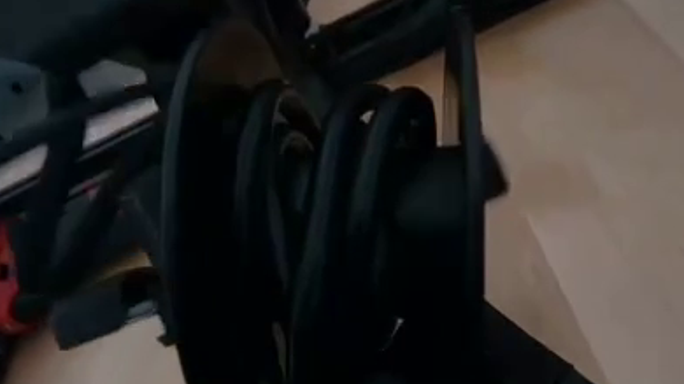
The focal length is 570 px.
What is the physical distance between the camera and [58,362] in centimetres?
41.9

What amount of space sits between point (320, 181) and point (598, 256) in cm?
23.7

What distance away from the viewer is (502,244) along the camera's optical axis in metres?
0.313

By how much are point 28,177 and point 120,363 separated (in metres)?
0.247

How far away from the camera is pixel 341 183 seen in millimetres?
92

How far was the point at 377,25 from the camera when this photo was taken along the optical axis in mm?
469

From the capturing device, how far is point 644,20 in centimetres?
36.7

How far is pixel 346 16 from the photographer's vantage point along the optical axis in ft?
1.588

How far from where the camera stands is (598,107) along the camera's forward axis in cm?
34.1

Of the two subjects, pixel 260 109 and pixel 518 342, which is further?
pixel 260 109

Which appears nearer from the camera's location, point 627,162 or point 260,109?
point 260,109

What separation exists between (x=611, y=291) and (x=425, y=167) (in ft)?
0.714

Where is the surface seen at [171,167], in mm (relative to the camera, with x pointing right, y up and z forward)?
(-26, 4, 91)

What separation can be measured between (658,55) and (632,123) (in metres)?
0.059

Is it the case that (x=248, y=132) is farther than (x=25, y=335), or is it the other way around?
(x=25, y=335)

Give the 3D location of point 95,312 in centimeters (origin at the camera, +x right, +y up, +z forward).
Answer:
(-9.5, -4.7, 22.9)

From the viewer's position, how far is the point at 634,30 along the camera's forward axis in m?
0.366

